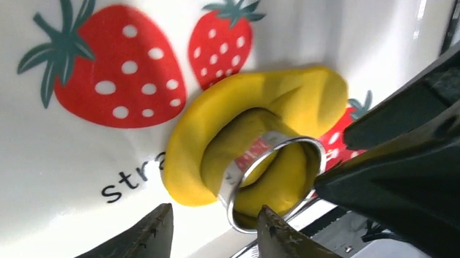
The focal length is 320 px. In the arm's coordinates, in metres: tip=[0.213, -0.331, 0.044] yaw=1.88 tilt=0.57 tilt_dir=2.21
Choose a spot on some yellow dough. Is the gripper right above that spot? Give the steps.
Yellow dough: pixel (301, 93)
Spot straight below the gripper: (188, 179)
Offset right in the image ≈ 0.071 m
Offset up in the image ≈ 0.032 m
Image right, in the arm's axes = (cos(yaw), sin(yaw)) = (cos(1.88), sin(1.88)) = (-0.304, 0.953)
Image up, in the arm's axes = (-sin(yaw), cos(yaw)) = (-0.953, -0.304)
Move = offset right × image right + offset up × image up = 0.071 × (-0.304, 0.953) + 0.032 × (-0.953, -0.304) = (-0.052, 0.058) m
Goal = tip + move = (0.213, -0.331) + (-0.052, 0.058) = (0.161, -0.273) m
Distance to move = √((-0.052)² + 0.058²) = 0.078 m
Lined up (within 0.02 m)? 0.078 ≥ 0.02, so no
